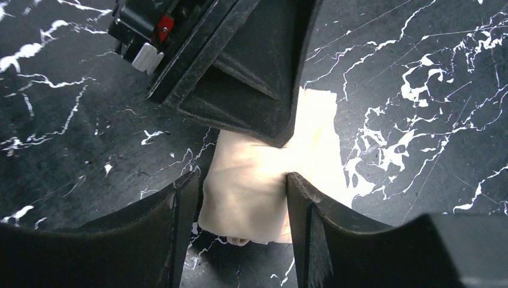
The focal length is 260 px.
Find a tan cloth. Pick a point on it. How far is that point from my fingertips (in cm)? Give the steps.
Where the fingertips would meet: at (240, 177), depth: about 14.9 cm
Tan cloth: at (244, 210), depth: about 15.0 cm
Forward = object depth - fingertip depth = 15.0 - 14.9 = 0.1 cm
Right of the fingertips: about 0.2 cm
Down from the fingertips: about 1.9 cm
Straight-line distance = sqrt(forward^2 + right^2 + down^2) = sqrt(0.1^2 + 0.2^2 + 1.9^2) = 1.9 cm
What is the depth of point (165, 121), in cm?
17.9
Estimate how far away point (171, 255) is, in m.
0.099
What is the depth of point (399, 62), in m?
0.200
